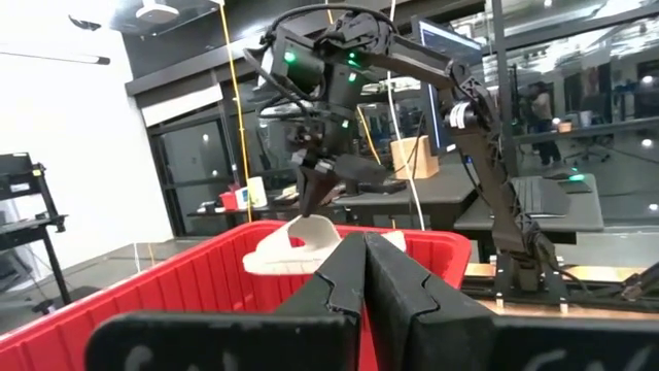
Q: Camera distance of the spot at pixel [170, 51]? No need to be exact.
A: The spot at pixel [170, 51] sits about 4.3 m away.
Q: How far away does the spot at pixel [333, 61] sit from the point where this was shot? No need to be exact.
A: The depth is 0.4 m.
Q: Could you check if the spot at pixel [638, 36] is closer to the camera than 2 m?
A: no
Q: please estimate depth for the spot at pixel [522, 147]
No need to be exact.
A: Roughly 3.5 m.
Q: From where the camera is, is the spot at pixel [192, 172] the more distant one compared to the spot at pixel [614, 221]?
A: yes
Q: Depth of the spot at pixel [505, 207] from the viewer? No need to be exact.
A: About 0.6 m from the camera.
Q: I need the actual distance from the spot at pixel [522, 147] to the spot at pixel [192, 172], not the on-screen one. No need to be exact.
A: roughly 4.3 m
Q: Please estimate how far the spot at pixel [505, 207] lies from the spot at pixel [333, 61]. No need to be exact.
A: Roughly 0.4 m in a straight line.
